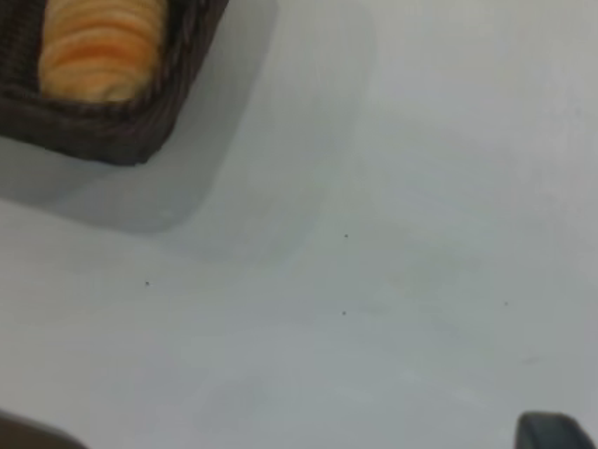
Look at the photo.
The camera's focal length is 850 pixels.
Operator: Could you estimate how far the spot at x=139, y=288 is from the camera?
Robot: 0.454 meters
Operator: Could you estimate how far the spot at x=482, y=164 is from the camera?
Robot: 0.497 meters
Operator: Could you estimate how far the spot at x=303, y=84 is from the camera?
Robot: 0.520 meters
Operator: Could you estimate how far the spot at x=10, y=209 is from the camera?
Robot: 0.473 meters
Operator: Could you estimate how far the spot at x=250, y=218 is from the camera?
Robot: 0.476 meters
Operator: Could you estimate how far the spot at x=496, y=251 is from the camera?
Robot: 0.471 meters
